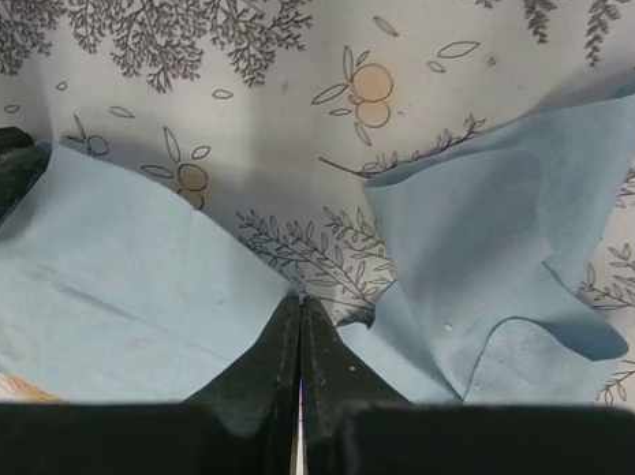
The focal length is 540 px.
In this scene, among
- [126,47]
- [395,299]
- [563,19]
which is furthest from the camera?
[395,299]

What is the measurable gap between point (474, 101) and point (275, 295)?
0.266 feet

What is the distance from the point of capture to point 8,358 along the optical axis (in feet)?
0.715

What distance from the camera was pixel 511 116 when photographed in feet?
0.438

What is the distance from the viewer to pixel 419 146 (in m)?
0.142

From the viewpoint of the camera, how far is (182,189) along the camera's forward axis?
0.165 m

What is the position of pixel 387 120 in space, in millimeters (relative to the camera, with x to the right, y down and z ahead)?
(18, -30, 141)

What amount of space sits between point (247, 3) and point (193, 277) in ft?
0.281

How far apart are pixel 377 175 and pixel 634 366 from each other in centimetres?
9.8

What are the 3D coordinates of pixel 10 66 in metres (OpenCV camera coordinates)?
(-0.092, -0.051, 0.156)

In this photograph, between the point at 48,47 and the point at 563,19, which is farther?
the point at 48,47

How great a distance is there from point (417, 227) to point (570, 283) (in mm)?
44

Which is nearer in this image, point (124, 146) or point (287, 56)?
point (287, 56)

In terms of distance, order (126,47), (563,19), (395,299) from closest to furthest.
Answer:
(563,19) → (126,47) → (395,299)

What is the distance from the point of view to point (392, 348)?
0.580ft

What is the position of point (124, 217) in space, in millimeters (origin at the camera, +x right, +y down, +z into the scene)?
(-61, -6, 168)

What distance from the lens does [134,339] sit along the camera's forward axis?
7.72 inches

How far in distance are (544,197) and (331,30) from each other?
68mm

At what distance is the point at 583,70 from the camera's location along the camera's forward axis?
0.409 ft

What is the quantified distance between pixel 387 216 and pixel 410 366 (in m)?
0.059

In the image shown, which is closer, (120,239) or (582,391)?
(582,391)

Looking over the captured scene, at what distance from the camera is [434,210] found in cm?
14.5

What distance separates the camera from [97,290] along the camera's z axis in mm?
187
